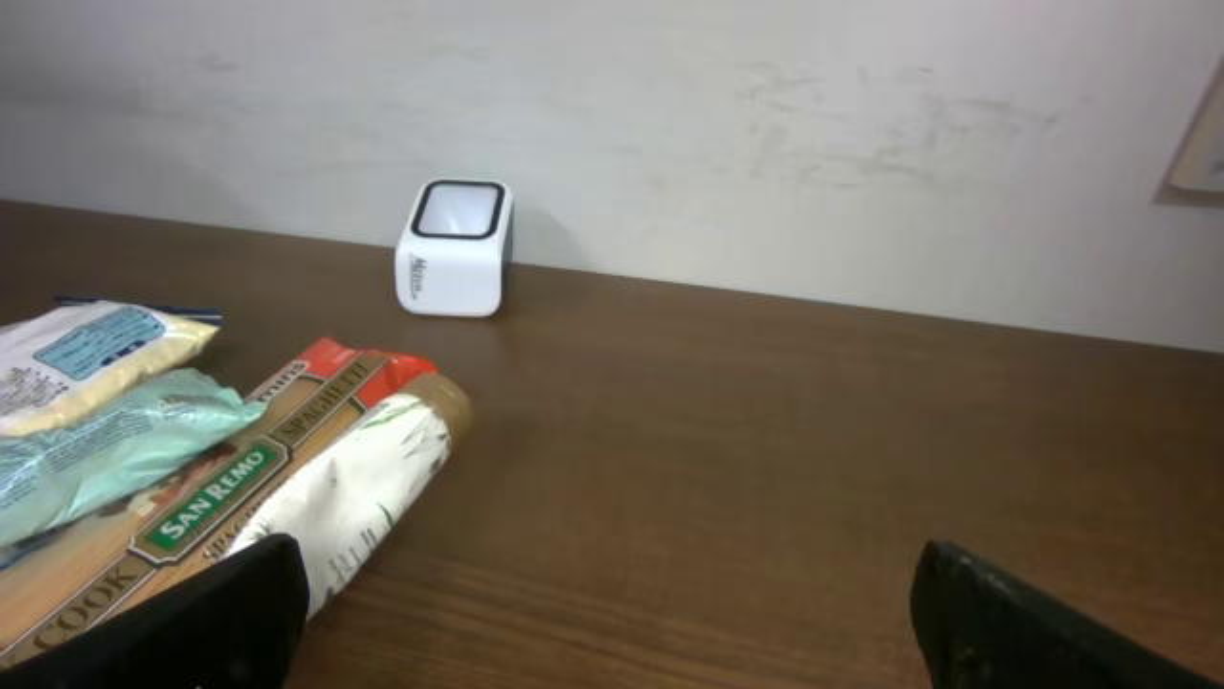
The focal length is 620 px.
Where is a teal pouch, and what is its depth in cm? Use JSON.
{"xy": [79, 466], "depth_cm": 27.7}
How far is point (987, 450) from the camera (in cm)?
41.6
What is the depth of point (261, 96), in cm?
63.1
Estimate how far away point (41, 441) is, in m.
0.274
